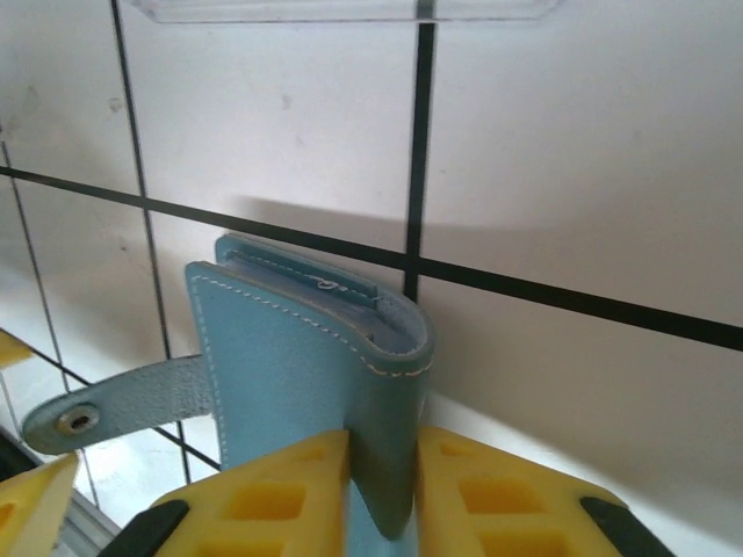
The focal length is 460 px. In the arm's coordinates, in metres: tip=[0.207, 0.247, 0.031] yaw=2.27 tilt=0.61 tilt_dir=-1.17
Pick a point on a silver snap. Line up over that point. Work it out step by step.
Silver snap: at (81, 418)
Going straight down, the gripper lands at: (381, 452)
Offset right in the image ≈ -0.085 m
Offset up in the image ≈ -0.009 m, ignoring height (the point only appears above the landing spot because of the viewpoint)
Image right, in the arm's axes = (cos(yaw), sin(yaw)) = (cos(2.27), sin(2.27)) = (-0.644, 0.765)
Image up, in the arm's axes = (-sin(yaw), cos(yaw)) = (-0.765, -0.644)
Move = offset right × image right + offset up × image up = -0.085 × (-0.644, 0.765) + (-0.009) × (-0.765, -0.644) = (0.062, -0.059) m
Target = tip + move = (0.207, 0.247) + (0.062, -0.059) = (0.269, 0.188) m
Length of the move = √(0.062² + (-0.059)²) = 0.086 m
Already lined up (within 0.02 m)? 0.086 ≥ 0.02, so no
